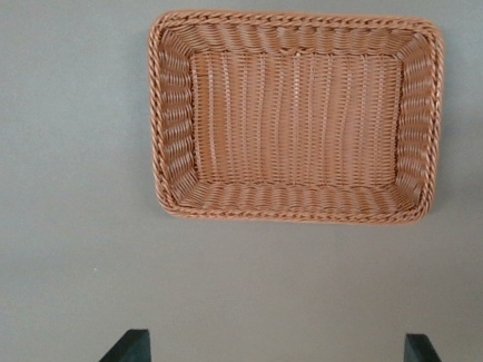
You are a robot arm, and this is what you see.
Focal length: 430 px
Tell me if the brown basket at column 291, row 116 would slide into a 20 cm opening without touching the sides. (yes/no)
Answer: no
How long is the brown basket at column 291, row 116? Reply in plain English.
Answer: From one end to the other, the brown basket at column 291, row 116 is roughly 34.4 cm.
